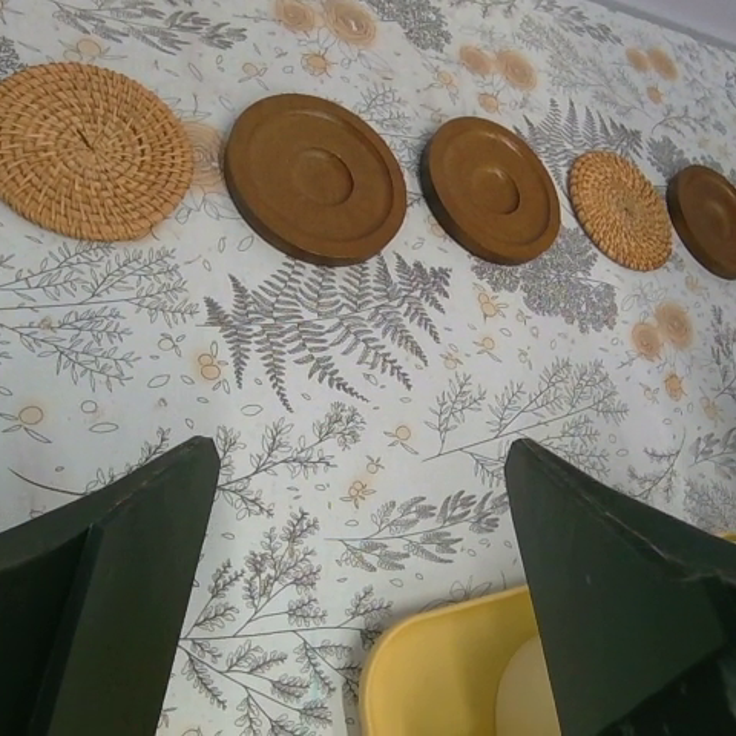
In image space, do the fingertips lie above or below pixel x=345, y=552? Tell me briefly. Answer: In the image, the fingertips are above pixel x=345, y=552.
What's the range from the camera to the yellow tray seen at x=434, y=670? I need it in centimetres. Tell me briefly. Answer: Its depth is about 28.5 cm.
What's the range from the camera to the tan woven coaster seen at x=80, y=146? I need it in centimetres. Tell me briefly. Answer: Its depth is about 28.8 cm.
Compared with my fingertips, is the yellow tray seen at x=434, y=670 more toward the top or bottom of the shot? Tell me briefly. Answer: The yellow tray seen at x=434, y=670 is nearer the bottom of the shot than the fingertips.
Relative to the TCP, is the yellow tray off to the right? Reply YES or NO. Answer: YES
